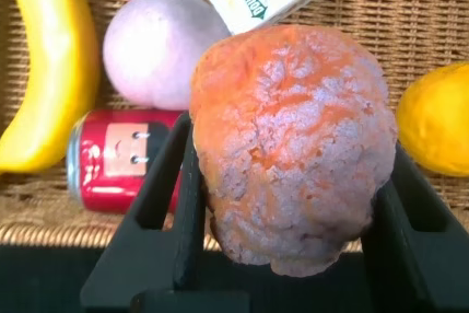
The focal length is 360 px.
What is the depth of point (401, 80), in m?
0.252
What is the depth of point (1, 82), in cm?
22.2
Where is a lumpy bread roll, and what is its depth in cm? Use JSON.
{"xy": [288, 142], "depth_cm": 8.4}
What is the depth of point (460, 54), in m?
0.256
